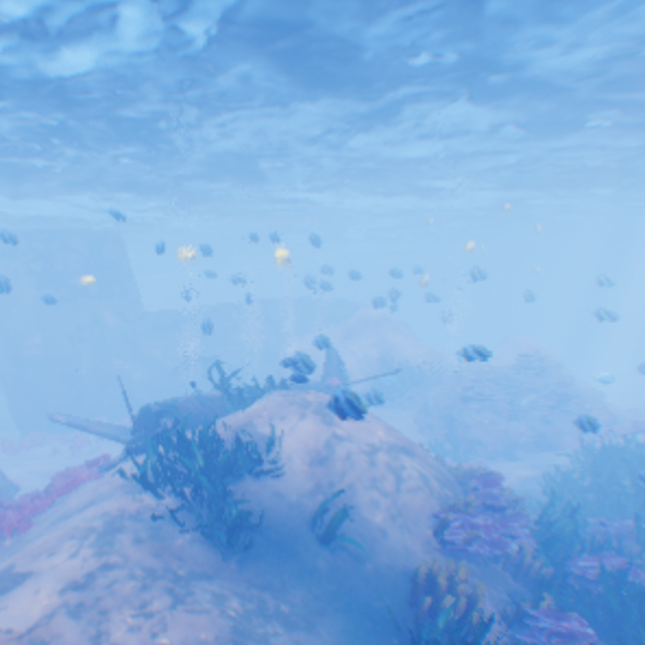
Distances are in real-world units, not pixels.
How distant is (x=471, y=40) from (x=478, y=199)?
2806 centimetres

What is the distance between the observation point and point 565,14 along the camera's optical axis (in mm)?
19187

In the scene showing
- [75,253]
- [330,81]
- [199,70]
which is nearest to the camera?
[199,70]

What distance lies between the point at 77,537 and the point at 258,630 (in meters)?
3.29

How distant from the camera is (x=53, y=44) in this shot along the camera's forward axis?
57.3 feet

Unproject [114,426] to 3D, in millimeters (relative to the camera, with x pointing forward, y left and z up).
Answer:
(20650, 6495, -3227)

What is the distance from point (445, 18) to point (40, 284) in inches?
1054

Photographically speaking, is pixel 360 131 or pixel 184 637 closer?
pixel 184 637

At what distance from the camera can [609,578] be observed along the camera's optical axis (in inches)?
520

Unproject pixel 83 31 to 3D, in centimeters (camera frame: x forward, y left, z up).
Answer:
(1689, 603, 728)

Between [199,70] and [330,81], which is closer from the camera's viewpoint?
[199,70]

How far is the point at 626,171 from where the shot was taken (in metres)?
41.3

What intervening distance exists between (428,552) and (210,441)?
428cm

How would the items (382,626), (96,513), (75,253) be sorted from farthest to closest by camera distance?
(75,253) > (96,513) > (382,626)

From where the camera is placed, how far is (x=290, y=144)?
29991mm

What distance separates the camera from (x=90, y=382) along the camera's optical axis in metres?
35.0

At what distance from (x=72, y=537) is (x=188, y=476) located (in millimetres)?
2610

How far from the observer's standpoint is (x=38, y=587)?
923 cm

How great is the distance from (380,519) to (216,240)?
171ft

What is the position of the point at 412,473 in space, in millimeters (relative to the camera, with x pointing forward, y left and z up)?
(13888, -1592, -2932)

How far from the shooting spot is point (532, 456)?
26987 mm

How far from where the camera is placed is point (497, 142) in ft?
107

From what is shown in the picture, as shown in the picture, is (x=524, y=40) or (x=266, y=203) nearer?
(x=524, y=40)
